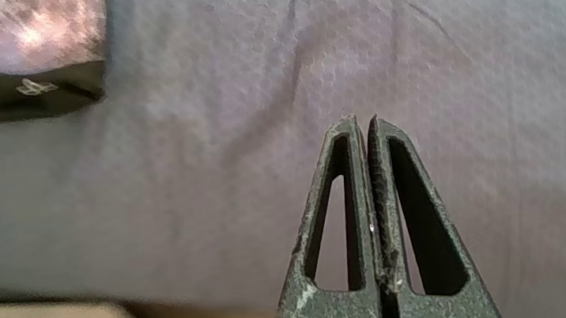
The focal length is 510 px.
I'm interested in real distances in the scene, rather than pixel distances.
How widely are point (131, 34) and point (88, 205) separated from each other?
10.2 cm

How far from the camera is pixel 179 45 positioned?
1.003ft

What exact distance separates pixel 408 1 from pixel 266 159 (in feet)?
0.42

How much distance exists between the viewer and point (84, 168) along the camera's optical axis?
0.961 feet

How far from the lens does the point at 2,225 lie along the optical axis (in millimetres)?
296

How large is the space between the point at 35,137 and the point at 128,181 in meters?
0.06

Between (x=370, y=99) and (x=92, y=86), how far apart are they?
0.505 feet

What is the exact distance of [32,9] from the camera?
27.9 cm

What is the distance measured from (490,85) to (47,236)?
263mm

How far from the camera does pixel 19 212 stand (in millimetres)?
294

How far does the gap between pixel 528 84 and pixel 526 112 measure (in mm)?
17

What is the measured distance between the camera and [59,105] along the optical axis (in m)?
0.29

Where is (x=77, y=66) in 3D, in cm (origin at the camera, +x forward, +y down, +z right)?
(28.0, -5.0, -11.0)

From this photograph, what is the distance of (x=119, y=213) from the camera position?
0.29m

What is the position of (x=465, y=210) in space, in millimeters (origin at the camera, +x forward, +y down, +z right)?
(276, 28, 101)

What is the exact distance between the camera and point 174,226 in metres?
0.29

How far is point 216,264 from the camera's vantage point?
0.28 m

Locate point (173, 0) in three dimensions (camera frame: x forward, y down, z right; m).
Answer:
(0.313, -0.097, -0.066)
